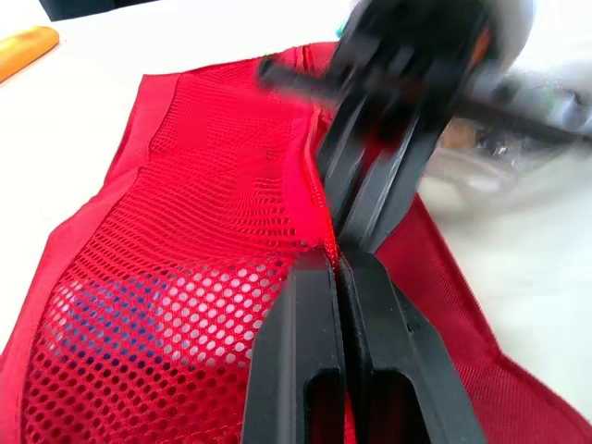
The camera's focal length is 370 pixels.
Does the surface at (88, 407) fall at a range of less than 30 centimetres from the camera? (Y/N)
Y
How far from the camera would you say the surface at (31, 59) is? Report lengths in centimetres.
About 44.0 centimetres
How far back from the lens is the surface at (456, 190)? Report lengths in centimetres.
About 16.8 centimetres
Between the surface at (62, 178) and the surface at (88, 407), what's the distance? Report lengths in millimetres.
About 172 millimetres
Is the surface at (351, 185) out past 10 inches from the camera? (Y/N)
N
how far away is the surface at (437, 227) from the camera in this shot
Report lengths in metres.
About 0.152 metres
